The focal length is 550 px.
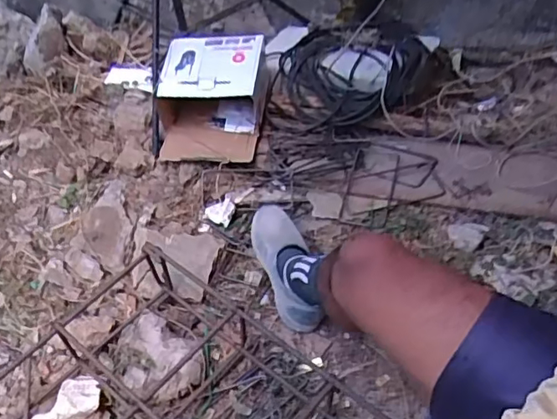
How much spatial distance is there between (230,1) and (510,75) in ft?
2.432

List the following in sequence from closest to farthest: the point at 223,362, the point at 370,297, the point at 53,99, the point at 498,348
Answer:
the point at 498,348
the point at 370,297
the point at 223,362
the point at 53,99

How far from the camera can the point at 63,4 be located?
1556 millimetres

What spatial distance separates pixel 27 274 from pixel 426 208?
2.706 ft

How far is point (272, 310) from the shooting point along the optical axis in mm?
1020

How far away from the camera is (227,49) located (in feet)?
4.217

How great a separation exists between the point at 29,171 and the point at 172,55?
16.50 inches

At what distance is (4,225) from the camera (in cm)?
111.0

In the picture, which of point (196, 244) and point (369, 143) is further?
point (369, 143)

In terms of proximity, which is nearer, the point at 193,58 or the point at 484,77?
the point at 193,58

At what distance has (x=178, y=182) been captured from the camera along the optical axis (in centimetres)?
121.1

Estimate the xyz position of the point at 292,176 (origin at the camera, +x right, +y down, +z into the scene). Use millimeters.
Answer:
(24, -69, 1233)

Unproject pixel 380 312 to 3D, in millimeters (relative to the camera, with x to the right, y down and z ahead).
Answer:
(100, 106, 570)

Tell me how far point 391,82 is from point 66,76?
2.618ft

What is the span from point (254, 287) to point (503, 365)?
596mm

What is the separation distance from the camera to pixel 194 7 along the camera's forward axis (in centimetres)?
154.9

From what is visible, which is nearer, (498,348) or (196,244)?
(498,348)

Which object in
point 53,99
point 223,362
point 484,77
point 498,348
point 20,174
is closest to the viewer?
point 498,348

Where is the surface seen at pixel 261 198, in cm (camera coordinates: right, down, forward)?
(-4.2, -2.2, 120.6)

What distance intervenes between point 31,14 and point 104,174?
0.716 metres

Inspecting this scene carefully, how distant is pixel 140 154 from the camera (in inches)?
49.14

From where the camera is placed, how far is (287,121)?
54.32 inches

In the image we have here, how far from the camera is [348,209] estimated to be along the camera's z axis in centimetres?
120.1
